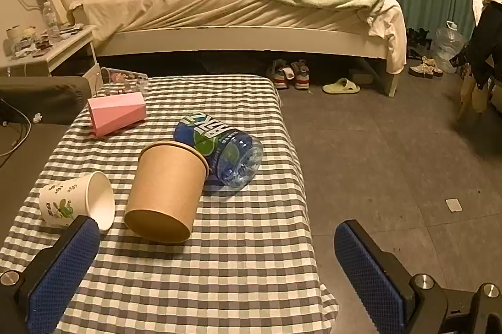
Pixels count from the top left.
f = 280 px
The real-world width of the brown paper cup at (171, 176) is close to 0.072 metres.
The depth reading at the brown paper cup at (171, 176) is 0.286 metres.
